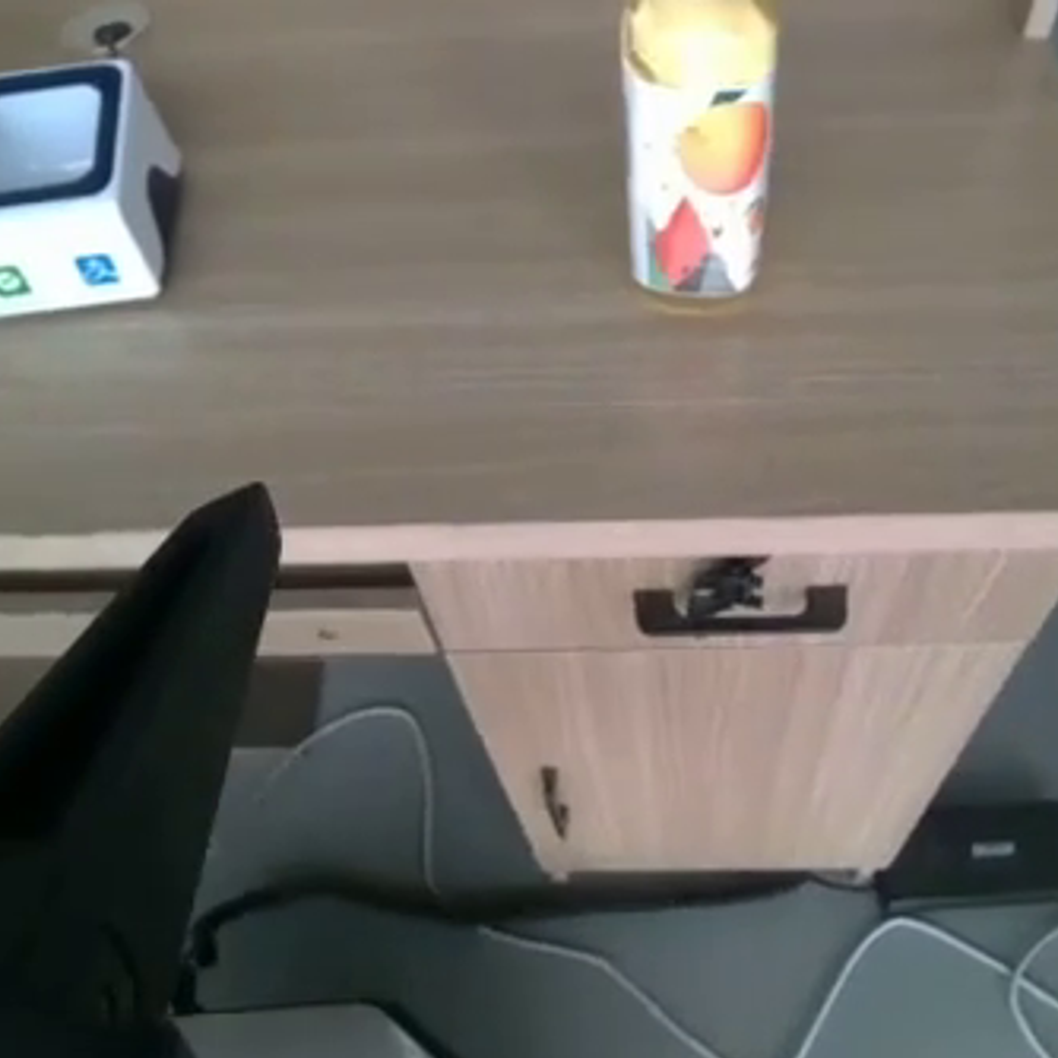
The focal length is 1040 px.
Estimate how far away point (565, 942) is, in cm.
105.1
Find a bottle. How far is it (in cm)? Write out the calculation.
Pixel: (720, 204)
Opposite edges: (631, 152), (768, 152)
Apparent size = 768 - 631 = 137 px
Actual size ≈ 5.6 cm
Distance = focal length · actual size / apparent size = 1040 · 5.6 / 137 = 42.5 cm
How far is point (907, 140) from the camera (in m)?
0.567
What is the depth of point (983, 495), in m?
0.444
